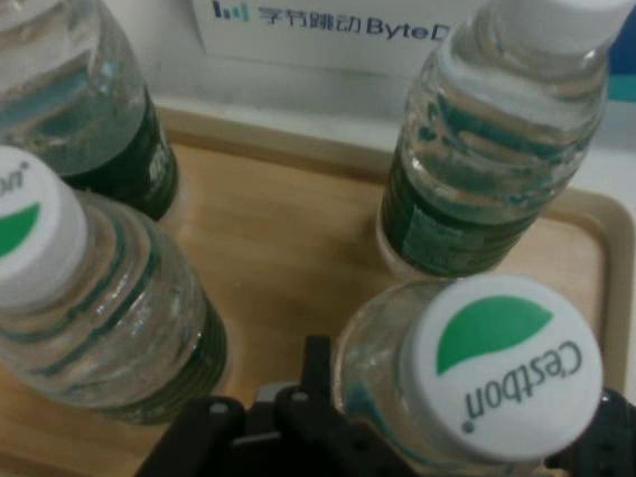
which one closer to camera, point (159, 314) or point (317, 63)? Point (159, 314).
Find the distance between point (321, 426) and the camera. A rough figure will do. 122mm.
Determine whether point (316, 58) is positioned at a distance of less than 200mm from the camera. No.
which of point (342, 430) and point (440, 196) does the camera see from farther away Point (440, 196).
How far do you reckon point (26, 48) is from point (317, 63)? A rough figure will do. 189mm.
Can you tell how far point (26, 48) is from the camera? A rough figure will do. 195mm.
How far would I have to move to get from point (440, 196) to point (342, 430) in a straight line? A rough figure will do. 130mm.
